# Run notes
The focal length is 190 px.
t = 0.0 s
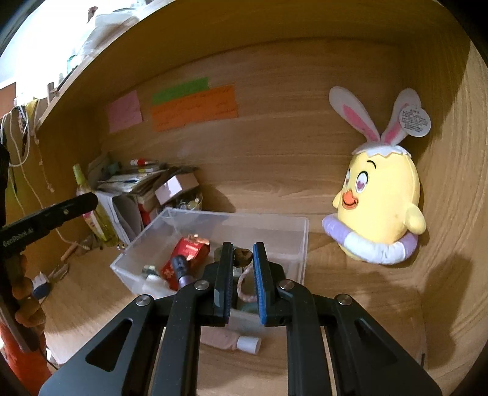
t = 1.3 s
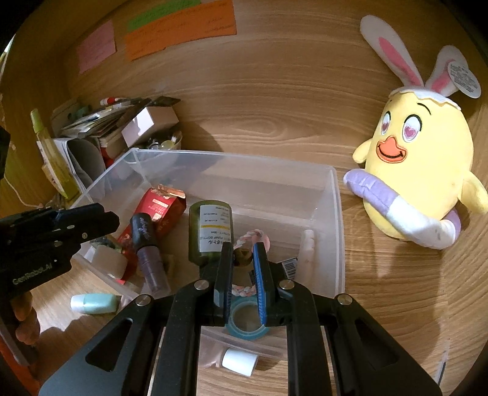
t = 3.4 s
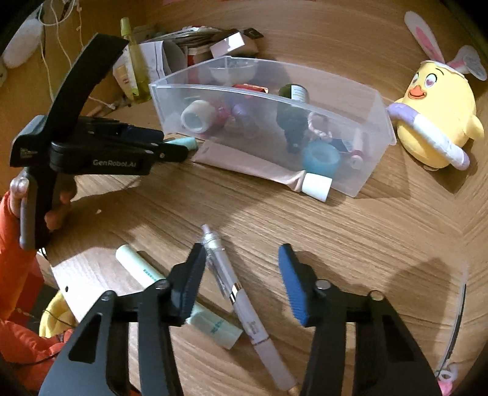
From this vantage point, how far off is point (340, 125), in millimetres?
Roughly 113 millimetres from the viewpoint.
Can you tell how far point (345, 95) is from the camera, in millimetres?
Roughly 207 millimetres.
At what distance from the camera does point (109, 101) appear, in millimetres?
Maybe 372 millimetres.
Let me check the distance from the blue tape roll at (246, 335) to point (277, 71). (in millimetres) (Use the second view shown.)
~296 millimetres
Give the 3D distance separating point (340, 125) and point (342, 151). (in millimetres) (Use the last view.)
Roughly 24 millimetres in a straight line.
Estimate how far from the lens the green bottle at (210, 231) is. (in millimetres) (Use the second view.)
Approximately 151 millimetres.
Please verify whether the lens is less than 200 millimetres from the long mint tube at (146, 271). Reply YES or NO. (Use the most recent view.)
YES
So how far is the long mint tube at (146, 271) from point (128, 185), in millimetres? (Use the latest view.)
Roughly 114 millimetres.
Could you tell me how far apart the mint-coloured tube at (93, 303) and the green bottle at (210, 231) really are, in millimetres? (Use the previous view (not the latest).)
approx 158 millimetres
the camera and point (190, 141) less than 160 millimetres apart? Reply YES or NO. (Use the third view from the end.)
NO
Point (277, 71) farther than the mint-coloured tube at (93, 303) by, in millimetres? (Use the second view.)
Close to 75 millimetres.
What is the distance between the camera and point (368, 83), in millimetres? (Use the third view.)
That's 244 millimetres.
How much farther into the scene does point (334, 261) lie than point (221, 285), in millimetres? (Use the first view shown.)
About 196 millimetres further away.
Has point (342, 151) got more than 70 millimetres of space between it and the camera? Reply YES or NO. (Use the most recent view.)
YES
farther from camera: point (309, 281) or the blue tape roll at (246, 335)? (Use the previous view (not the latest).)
Point (309, 281) lies farther out.
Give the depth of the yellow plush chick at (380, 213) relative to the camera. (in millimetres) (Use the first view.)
It's about 184 millimetres away.
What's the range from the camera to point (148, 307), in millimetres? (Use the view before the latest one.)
Around 61 millimetres.
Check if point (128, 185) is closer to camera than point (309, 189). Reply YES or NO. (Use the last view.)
NO
